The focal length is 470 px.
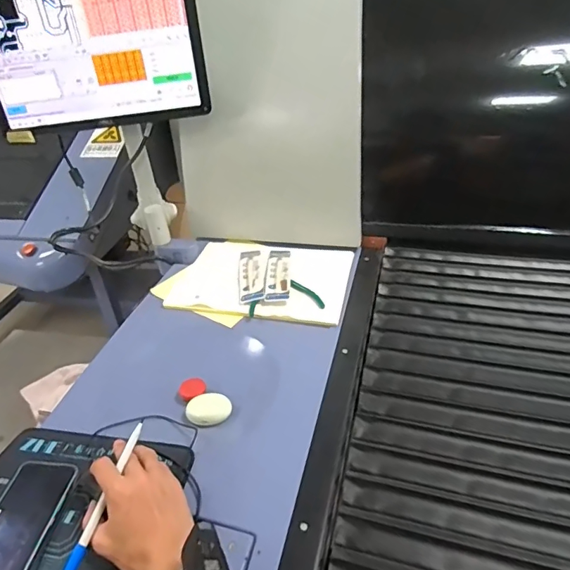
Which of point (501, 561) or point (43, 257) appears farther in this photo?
point (43, 257)

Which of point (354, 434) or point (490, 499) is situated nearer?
point (490, 499)

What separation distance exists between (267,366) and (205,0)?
0.660 m

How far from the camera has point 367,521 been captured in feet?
1.647

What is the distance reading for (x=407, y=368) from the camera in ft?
2.243

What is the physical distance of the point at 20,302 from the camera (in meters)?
2.281

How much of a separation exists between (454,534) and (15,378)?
108.5 cm

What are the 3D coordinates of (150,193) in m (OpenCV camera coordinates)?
(-0.277, -0.190, 0.946)

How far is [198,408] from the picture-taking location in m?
0.649

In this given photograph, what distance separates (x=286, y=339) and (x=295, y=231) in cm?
32.9

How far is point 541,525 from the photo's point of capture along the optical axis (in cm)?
49.9

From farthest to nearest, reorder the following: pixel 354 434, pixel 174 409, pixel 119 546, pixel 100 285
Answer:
pixel 100 285 → pixel 174 409 → pixel 354 434 → pixel 119 546

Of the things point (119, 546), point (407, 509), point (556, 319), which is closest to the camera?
point (119, 546)

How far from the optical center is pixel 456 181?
148.1 cm

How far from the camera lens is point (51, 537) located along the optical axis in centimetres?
48.3

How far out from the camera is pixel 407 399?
2.096ft

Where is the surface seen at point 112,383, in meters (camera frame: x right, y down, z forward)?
(-0.257, 0.147, 0.681)

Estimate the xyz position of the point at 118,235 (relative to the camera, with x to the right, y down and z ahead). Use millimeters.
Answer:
(-544, -162, 1489)

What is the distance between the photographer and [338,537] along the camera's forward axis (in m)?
0.488

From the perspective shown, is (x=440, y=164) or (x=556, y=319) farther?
(x=440, y=164)

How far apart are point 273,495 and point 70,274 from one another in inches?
44.32

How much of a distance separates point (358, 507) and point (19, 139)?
79.1 cm

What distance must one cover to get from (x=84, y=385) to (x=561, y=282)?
2.679ft
